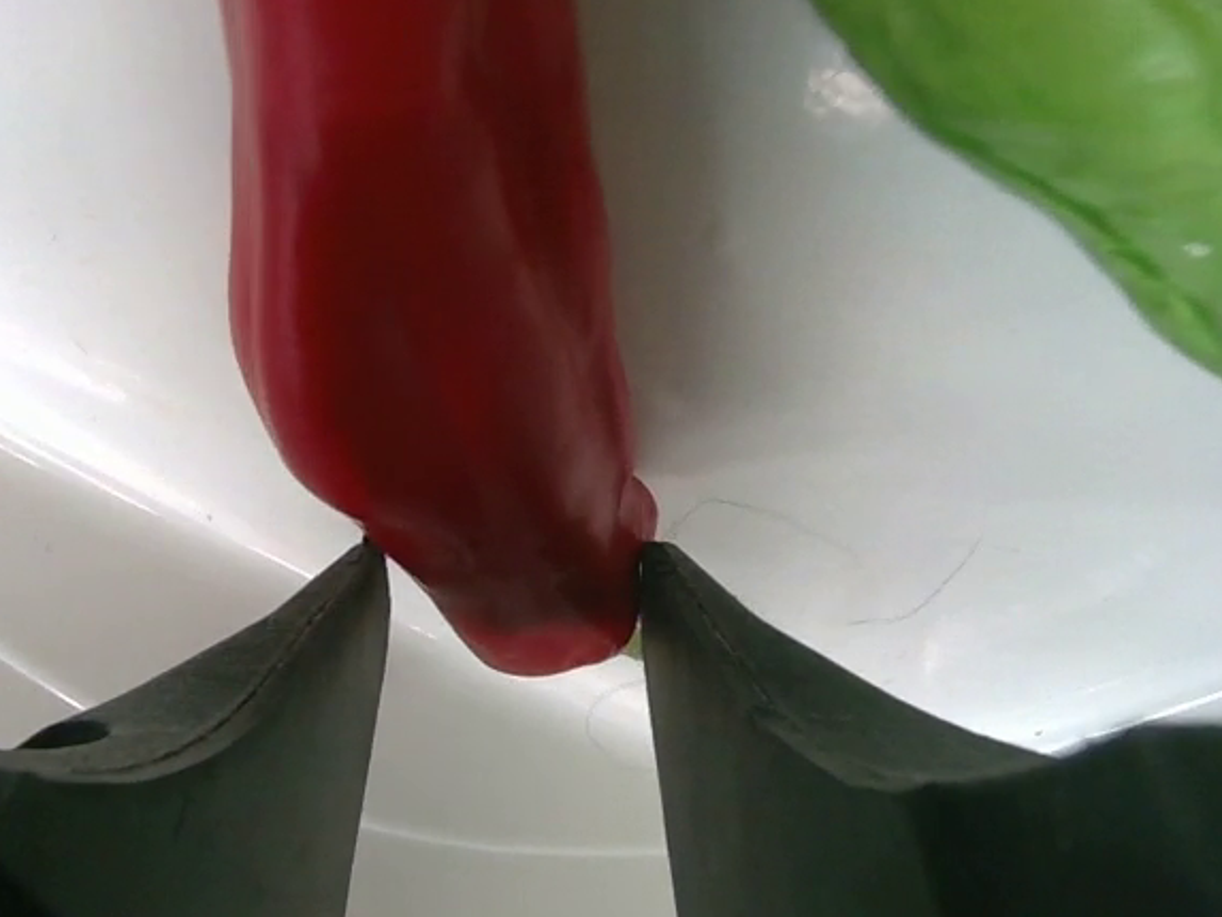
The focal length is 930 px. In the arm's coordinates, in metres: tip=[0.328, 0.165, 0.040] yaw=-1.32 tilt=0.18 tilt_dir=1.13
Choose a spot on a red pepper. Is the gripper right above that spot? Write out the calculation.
Red pepper: pixel (425, 335)
Where the gripper would land: (475, 549)
Error right in the picture ≈ -0.002 m
Error up in the picture ≈ 0.054 m
Picture right, in the arm's axes = (cos(yaw), sin(yaw)) = (cos(-1.32), sin(-1.32)) = (0.248, -0.969)
Picture up, in the arm's axes = (-sin(yaw), cos(yaw)) = (0.969, 0.248)
Move = error right × picture right + error up × picture up = -0.002 × (0.248, -0.969) + 0.054 × (0.969, 0.248) = (0.052, 0.015) m
Goal = tip + move = (0.328, 0.165) + (0.052, 0.015) = (0.380, 0.180) m
Distance to move = √(0.052² + 0.015²) = 0.054 m
Lined up (within 0.02 m)? 0.054 ≥ 0.02, so no
